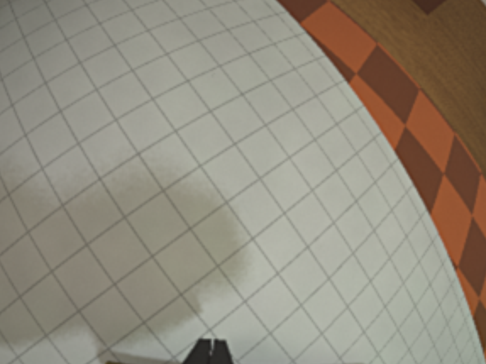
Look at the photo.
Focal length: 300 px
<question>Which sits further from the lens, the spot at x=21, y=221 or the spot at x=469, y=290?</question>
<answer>the spot at x=469, y=290</answer>
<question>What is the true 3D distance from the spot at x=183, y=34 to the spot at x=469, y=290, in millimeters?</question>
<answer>278 millimetres</answer>
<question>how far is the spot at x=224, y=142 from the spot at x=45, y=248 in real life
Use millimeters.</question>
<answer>97 millimetres</answer>
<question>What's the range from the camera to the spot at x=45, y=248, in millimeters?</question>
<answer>106 millimetres</answer>
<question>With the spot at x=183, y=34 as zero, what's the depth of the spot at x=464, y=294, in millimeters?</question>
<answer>24 millimetres</answer>
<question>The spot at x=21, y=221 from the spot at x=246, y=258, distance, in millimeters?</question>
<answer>106 millimetres</answer>
